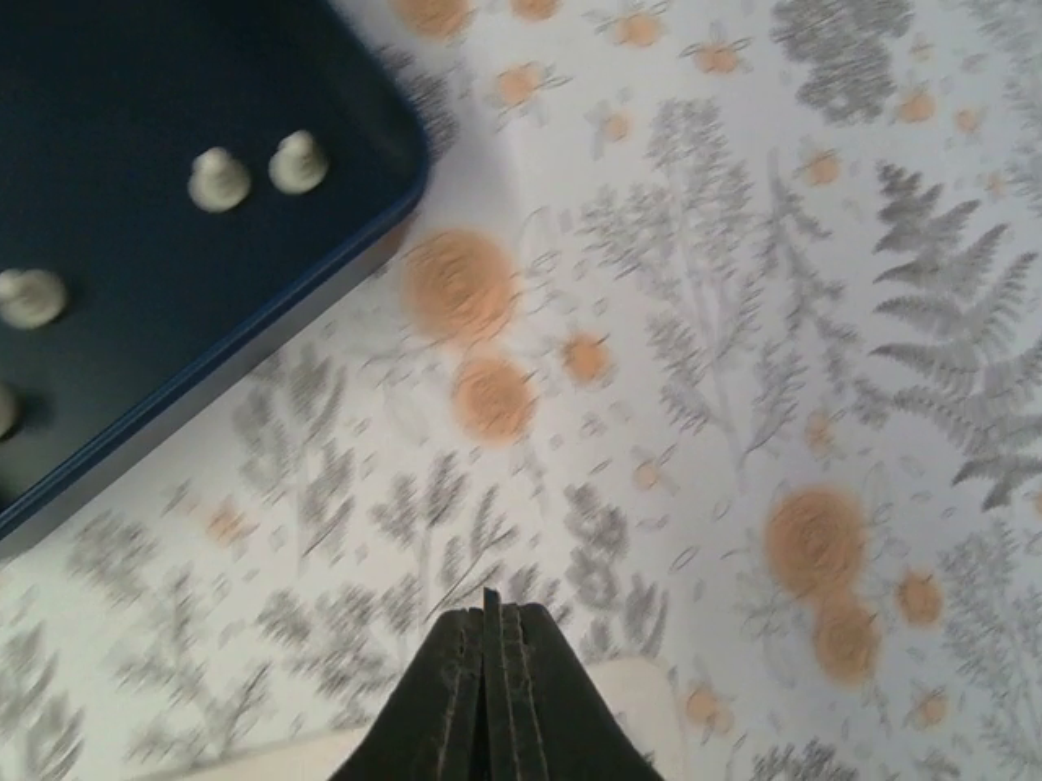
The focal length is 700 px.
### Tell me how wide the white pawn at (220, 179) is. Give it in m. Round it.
about 0.02 m

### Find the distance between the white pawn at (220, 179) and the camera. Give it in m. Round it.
about 0.21 m

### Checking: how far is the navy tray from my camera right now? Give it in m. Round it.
about 0.21 m

